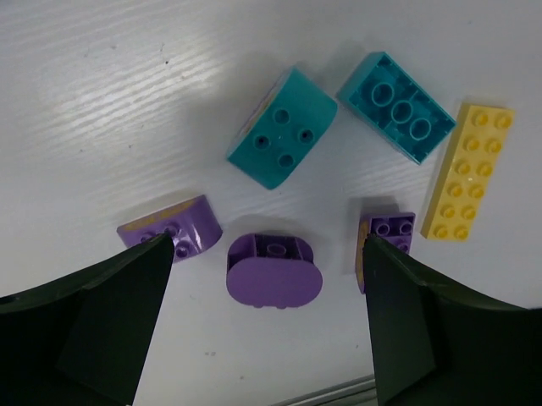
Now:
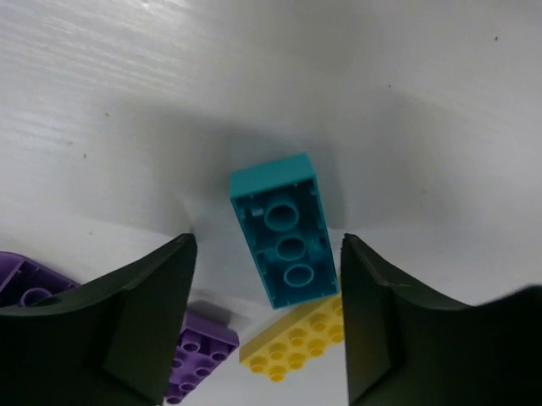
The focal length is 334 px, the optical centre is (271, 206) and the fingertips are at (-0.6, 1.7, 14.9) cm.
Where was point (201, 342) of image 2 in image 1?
[388, 222]
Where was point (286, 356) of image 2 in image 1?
[457, 211]
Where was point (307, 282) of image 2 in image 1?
[429, 130]
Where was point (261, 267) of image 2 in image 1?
[392, 137]
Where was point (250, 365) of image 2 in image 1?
[435, 235]
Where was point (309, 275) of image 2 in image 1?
[427, 124]
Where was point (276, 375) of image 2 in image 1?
[461, 233]
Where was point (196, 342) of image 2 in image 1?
[385, 223]
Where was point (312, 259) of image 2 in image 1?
[421, 111]
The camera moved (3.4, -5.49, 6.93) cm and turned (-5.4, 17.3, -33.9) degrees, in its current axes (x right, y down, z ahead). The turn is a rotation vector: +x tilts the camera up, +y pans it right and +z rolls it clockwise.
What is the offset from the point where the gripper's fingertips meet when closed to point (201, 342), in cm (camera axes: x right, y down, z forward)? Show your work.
Match in image 1: (388, 222)
Lens distortion: small
Without the rotation = (388, 222) rotated by (5.4, -17.3, 33.9) degrees = (270, 223)
Disparity in y = 223 - 342 = -119 px
Pixels from centre = 223 - 206 = 17 px
Depth = (focal length * move down - pixels from centre * move ahead) / disparity = (334 * (-5.49) - 17 * 6.93) / (-119) = (-1833.66 - 117.81) / (-119) = -1951.47 / (-119) = 16.4 cm
Right of the camera = (x - centre x) * depth / focal length = (201 - 271) * 16.4 / 334 = -3.4 cm
Down from the camera = (y - centre y) * depth / focal length = (342 - 206) * 16.4 / 334 = 6.7 cm
Offset = (right, down, depth) - fingertips = (-3.4, 6.7, 16.4) - (-0.6, 1.7, 14.9) = (-2.8, 5.0, 1.5) cm
Would closing now pinch that exact spot? no
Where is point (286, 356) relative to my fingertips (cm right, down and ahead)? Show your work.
Match in image 1: (457, 211)
Lens distortion: small
Without the rotation = (457, 211) rotated by (5.4, -17.3, 33.9) degrees = (324, 247)
Disparity in y = 247 - 356 = -109 px
Pixels from centre = 247 - 206 = 41 px
Depth = (focal length * move down - pixels from centre * move ahead) / disparity = (334 * (-5.49) - 41 * 6.93) / (-109) = (-1833.66 - 284.13) / (-109) = -2117.79 / (-109) = 19.4 cm
Right of the camera = (x - centre x) * depth / focal length = (286 - 271) * 19.4 / 334 = 0.9 cm
Down from the camera = (y - centre y) * depth / focal length = (356 - 206) * 19.4 / 334 = 8.7 cm
Offset = (right, down, depth) - fingertips = (0.9, 8.7, 19.4) - (-0.6, 1.7, 14.9) = (1.5, 7.0, 4.5) cm
Would closing now pinch that exact spot? no
